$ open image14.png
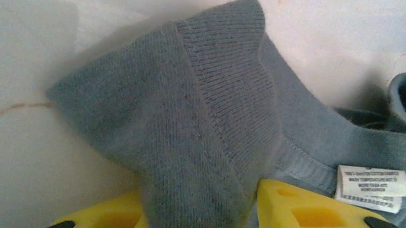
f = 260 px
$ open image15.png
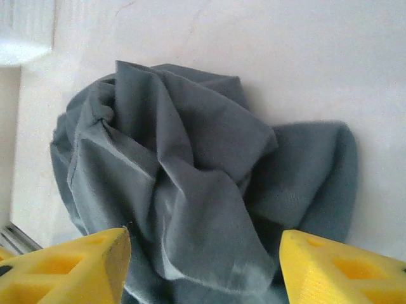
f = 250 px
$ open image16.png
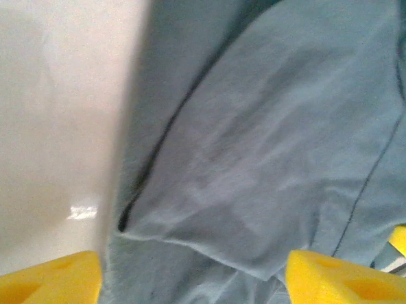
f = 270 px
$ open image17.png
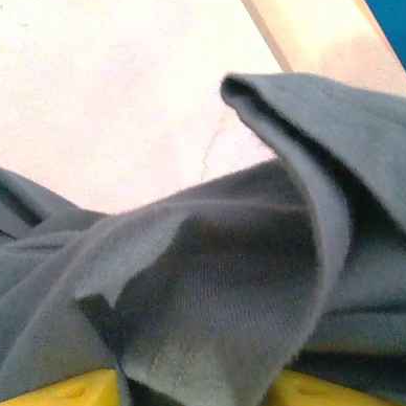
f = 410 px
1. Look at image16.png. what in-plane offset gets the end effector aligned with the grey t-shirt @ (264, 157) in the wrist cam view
Right: 3.5 cm; up: 1.8 cm.
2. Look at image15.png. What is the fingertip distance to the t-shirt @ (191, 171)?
4.9 cm.
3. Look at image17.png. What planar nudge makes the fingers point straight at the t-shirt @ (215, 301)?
Right: 0.5 cm; up: 2.5 cm.
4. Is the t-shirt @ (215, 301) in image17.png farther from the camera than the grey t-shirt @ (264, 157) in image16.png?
No.
